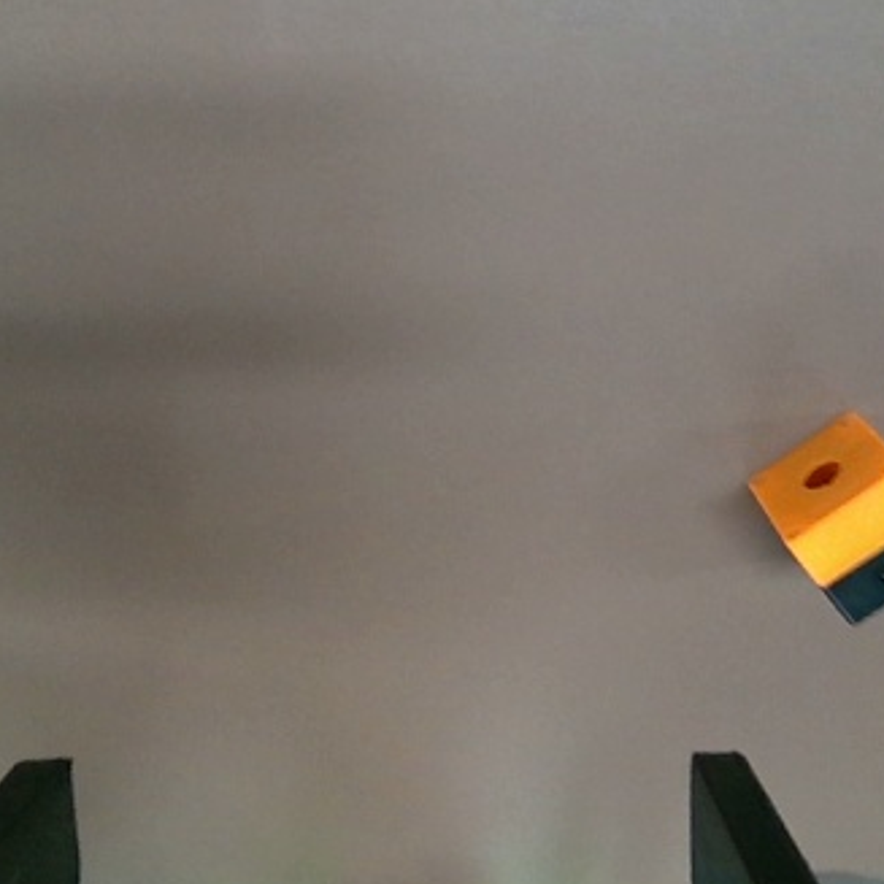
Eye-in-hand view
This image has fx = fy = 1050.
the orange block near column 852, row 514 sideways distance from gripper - 21.6 cm to the right.
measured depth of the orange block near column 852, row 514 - 52.5 cm.
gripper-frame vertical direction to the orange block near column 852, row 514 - Down.
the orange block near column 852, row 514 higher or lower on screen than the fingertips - Higher.
